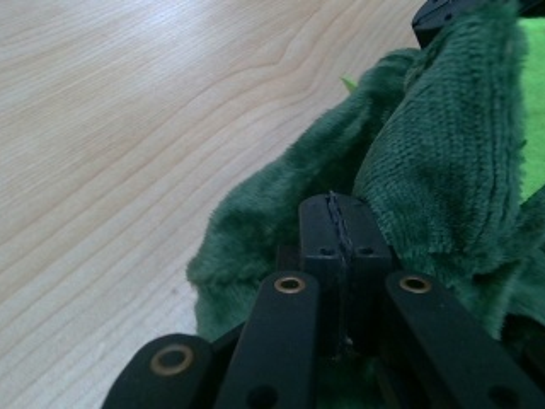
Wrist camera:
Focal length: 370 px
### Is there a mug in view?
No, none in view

### Tell me how far into the scene point (346, 334) sits, measured from the camera.
Roughly 82 mm

### What's the z-distance of the spot at (441, 154) from the camera?
Roughly 88 mm

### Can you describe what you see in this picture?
Black gripper fingers are pressed against a bunched-up, fuzzy dark green fabric item on a light wood-grain surface, with some bright green material at the right edge.

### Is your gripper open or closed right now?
Closed, or nearly so

